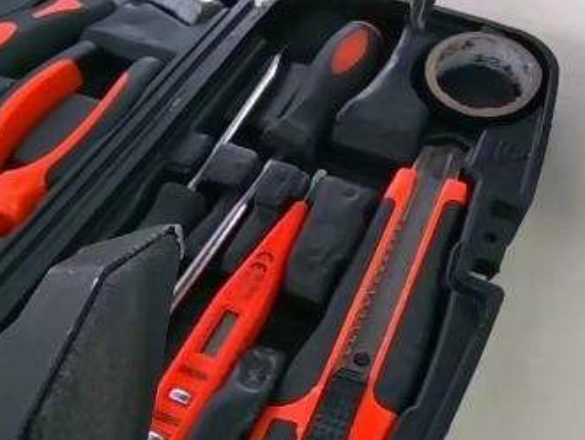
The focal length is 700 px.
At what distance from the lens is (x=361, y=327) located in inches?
8.75

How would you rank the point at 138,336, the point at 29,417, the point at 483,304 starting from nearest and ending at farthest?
1. the point at 29,417
2. the point at 138,336
3. the point at 483,304

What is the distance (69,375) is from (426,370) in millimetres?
162

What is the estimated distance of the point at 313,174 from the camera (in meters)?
0.276

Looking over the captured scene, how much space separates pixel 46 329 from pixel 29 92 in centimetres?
24.5

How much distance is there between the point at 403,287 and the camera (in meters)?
0.230

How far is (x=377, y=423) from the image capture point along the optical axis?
7.92 inches

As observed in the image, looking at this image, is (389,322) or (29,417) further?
(389,322)

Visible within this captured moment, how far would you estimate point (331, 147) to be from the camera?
0.281 m

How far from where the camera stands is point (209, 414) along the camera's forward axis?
0.673 feet

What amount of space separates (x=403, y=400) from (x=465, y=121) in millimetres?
127

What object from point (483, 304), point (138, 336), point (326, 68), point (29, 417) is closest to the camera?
point (29, 417)

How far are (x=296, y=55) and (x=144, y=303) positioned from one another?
0.251 meters

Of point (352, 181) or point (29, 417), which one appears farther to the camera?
point (352, 181)

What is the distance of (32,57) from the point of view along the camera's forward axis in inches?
12.35

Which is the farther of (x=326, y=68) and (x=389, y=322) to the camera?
(x=326, y=68)

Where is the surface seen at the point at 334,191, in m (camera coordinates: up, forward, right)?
(0.010, 0.254, 0.016)

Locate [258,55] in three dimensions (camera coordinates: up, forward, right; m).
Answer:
(0.074, 0.315, -0.014)

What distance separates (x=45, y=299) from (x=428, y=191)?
0.199 m

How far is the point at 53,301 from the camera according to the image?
2.95 inches

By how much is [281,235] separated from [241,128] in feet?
0.205

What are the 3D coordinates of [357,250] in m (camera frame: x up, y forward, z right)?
(-0.011, 0.243, 0.023)

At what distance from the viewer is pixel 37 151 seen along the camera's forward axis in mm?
282
